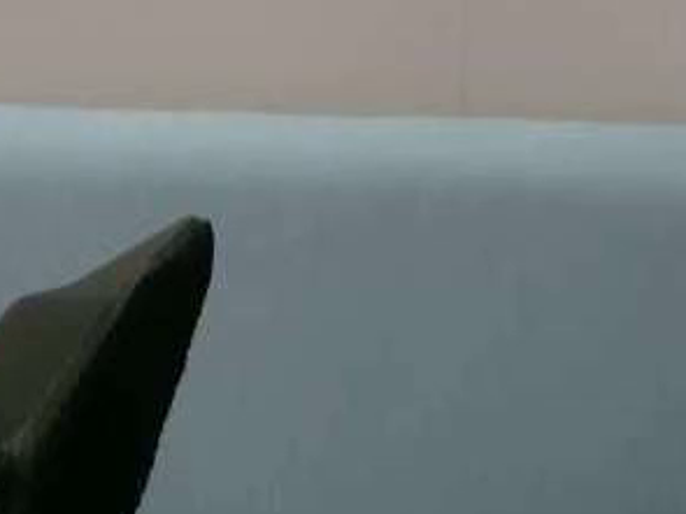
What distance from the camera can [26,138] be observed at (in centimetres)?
38.0

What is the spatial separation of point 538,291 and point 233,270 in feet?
0.47

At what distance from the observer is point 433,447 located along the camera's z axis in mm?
364

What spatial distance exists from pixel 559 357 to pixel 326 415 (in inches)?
4.45

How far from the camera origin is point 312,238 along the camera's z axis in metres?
0.36

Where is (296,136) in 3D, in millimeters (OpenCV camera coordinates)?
(-21, -43, 366)

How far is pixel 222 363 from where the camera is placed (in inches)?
14.64

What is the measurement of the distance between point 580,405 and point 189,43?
275mm

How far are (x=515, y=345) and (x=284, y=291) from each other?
0.361 ft

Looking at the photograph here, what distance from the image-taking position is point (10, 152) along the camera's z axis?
0.38 meters

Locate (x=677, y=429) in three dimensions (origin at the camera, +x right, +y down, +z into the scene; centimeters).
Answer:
(16.0, 6.2, 34.5)

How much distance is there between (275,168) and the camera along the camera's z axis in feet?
1.18

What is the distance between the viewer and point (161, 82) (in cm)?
46.7

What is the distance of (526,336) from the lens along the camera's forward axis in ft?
1.14

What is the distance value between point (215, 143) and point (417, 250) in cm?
10.3

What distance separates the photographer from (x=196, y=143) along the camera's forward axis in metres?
0.37

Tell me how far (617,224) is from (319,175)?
5.47 inches

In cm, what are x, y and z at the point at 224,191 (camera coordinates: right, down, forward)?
(-5.4, -2.3, 36.1)
